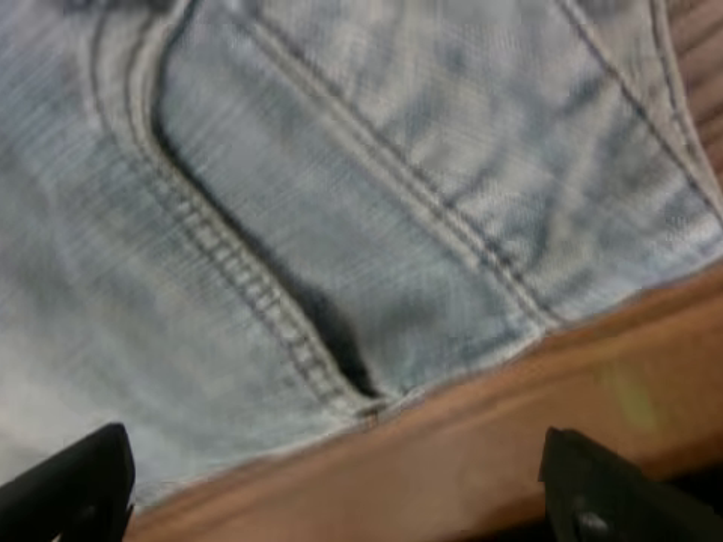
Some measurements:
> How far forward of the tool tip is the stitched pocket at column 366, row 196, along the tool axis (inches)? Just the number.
1.6
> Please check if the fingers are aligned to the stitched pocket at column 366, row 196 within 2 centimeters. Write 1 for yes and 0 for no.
0
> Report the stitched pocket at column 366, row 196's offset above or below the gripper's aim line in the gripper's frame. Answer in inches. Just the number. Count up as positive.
1.5
